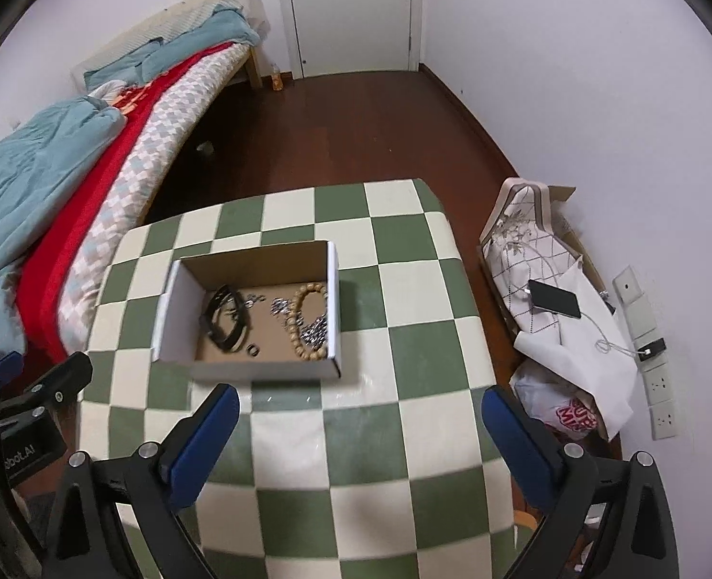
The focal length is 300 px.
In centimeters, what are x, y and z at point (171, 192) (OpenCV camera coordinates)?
(-89.0, -47.9, 117.3)

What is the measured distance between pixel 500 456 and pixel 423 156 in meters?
1.22

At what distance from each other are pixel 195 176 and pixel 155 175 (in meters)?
0.74

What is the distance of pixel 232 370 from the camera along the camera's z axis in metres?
0.26

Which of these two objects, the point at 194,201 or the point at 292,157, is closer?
the point at 194,201

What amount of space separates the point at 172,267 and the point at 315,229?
22.4 cm

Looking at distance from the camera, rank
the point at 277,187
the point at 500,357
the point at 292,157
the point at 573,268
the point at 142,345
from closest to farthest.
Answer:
the point at 142,345, the point at 573,268, the point at 500,357, the point at 277,187, the point at 292,157

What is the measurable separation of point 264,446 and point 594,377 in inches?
23.17

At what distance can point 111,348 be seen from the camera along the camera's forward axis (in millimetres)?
315

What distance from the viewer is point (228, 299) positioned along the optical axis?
0.34m

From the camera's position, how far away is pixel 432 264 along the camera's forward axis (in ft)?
1.17

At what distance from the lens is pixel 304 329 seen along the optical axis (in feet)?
1.04

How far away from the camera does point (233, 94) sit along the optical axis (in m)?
1.75

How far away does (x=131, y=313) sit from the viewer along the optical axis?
0.34 meters

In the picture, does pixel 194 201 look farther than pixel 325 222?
Yes

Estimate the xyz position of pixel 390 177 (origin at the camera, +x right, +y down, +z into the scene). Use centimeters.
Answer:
(13.6, -44.5, 111.0)

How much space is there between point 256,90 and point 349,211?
2.05 meters

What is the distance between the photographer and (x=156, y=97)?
0.74m

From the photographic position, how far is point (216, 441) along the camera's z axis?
0.09m

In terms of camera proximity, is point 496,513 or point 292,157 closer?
point 496,513

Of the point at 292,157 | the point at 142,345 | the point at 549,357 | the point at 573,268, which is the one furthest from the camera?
the point at 292,157

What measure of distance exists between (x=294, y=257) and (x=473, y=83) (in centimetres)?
147.3

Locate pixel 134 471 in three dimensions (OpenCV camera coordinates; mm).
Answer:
(-62, 49, 52)
